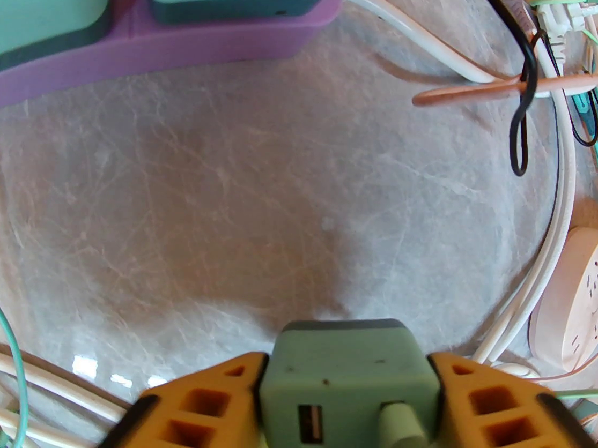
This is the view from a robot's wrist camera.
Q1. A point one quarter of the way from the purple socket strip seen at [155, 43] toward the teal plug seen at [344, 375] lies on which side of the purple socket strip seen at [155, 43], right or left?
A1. right

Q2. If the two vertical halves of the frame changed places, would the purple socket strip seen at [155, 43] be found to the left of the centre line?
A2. no

